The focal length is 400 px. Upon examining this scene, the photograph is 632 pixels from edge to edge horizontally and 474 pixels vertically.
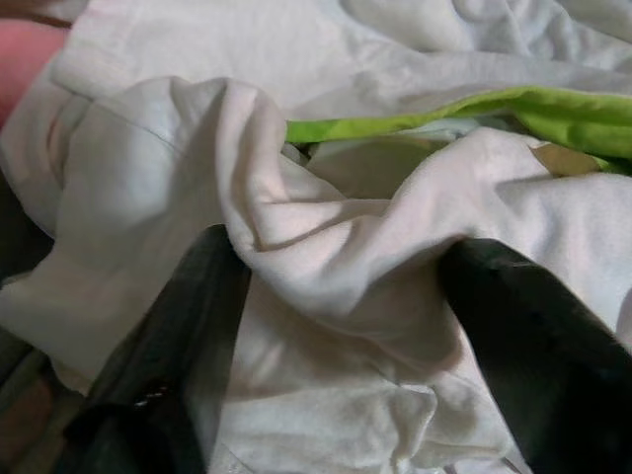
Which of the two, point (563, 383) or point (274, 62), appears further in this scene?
point (274, 62)

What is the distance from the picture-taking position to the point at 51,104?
0.137 metres

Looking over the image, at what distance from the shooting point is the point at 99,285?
0.130 metres

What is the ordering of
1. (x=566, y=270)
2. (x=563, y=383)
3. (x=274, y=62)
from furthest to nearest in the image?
(x=274, y=62) > (x=566, y=270) > (x=563, y=383)

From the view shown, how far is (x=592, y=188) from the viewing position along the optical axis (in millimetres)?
116

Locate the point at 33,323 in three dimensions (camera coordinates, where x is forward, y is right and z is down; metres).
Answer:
(0.128, -0.090, 0.030)

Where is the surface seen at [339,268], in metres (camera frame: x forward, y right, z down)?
(0.083, 0.005, 0.008)

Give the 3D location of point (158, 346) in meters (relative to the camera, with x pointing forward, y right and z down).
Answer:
(0.061, -0.024, 0.017)

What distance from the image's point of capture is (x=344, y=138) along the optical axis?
148mm

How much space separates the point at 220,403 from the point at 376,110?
0.131 meters

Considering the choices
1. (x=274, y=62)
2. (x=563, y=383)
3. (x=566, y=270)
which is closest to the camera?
(x=563, y=383)

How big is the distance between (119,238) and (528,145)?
0.135m

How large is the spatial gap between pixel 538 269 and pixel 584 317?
13 millimetres

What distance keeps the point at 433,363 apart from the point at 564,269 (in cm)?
4.6

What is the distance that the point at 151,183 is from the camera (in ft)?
0.405

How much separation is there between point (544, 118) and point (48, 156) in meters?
0.170

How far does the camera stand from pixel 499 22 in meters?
0.196

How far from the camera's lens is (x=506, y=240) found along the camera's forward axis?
106mm

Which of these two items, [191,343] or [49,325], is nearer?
[191,343]

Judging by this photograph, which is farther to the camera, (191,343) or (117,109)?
(117,109)

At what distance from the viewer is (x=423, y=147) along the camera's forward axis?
0.138 meters

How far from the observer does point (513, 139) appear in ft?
0.406

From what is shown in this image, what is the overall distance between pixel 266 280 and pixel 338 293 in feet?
0.051
